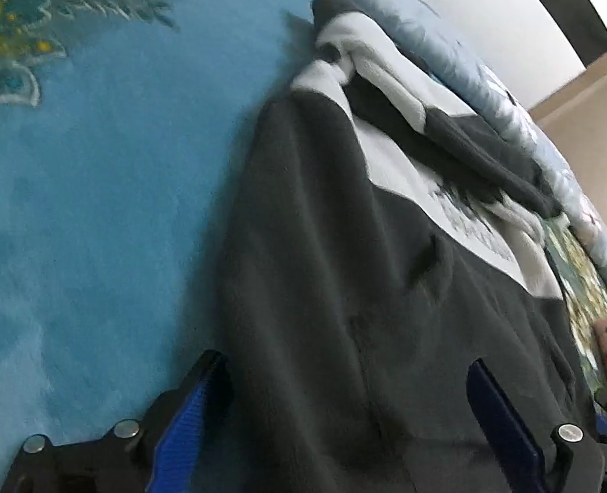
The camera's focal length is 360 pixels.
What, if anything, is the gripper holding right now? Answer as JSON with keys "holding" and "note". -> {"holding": null, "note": "The gripper's fingers are open and nothing is gripped between them."}
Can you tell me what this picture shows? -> A dark garment with a pale band across it lies spread out on blue patterned bedding, with two gripper fingers with blue pads visible at the bottom of the view.
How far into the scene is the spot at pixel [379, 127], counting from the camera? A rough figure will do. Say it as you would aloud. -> twenty-seven centimetres
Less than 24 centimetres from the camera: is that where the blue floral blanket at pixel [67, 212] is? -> yep
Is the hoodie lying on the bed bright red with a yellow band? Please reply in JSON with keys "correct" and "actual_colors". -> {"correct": false, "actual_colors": "dark grey or black with a white or light grey band"}
